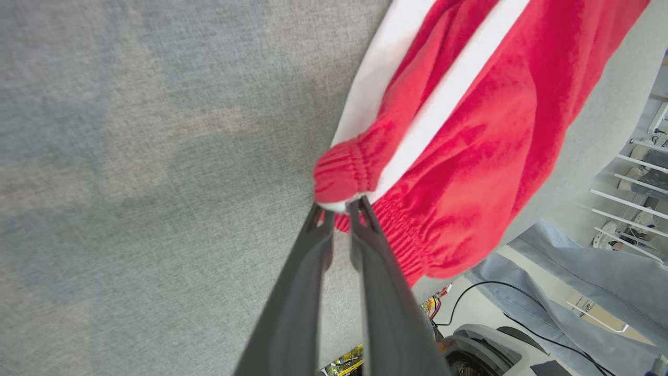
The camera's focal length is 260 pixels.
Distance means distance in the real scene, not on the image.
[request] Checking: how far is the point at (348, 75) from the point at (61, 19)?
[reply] around 10.4 cm
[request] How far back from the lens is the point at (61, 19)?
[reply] around 7.2 cm
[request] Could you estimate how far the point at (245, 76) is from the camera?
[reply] around 10.2 cm
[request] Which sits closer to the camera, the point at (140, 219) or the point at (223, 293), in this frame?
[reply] the point at (140, 219)
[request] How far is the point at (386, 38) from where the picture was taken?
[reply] around 12.0 cm
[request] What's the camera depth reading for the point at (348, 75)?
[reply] around 12.2 cm
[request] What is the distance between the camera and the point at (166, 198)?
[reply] around 10.5 cm
